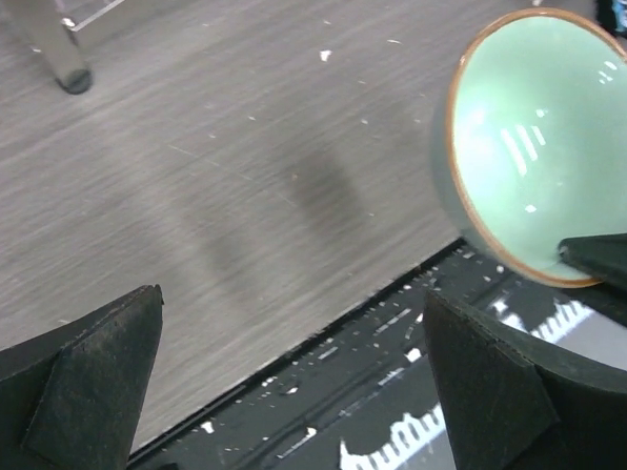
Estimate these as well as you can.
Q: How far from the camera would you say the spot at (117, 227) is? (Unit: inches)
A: I'd estimate 12.7 inches.
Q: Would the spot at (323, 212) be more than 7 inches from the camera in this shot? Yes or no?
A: yes
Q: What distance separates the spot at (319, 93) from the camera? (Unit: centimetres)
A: 37.1 centimetres.
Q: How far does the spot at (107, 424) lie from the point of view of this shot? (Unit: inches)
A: It's roughly 4.1 inches from the lens.
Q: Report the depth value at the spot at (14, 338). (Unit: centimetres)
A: Its depth is about 30.1 centimetres.
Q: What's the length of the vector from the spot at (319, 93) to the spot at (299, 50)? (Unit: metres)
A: ~0.037 metres
